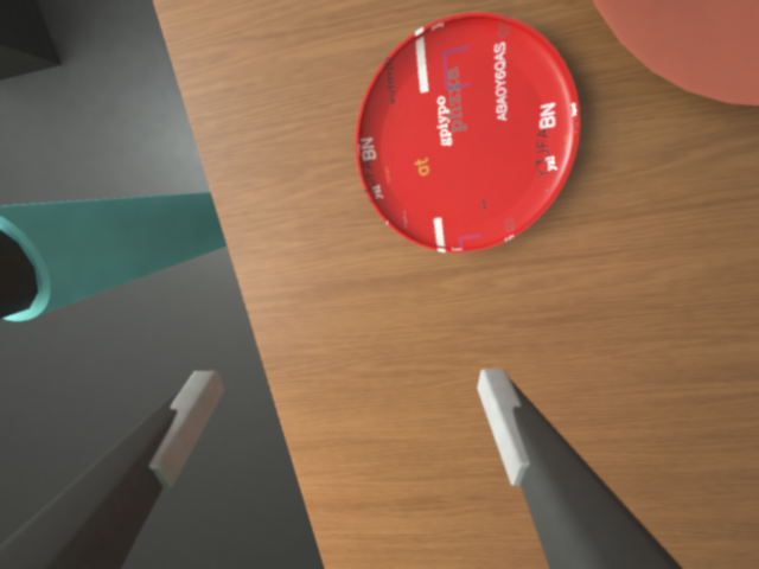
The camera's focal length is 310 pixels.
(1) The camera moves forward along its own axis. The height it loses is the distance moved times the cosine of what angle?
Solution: 19°.
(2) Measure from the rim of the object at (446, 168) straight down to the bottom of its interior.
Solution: 8 mm.
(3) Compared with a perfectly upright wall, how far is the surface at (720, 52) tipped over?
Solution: 72°.
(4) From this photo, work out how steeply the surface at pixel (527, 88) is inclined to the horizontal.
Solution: 1°.
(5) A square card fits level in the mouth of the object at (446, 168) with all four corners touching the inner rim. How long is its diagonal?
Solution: 130 mm.
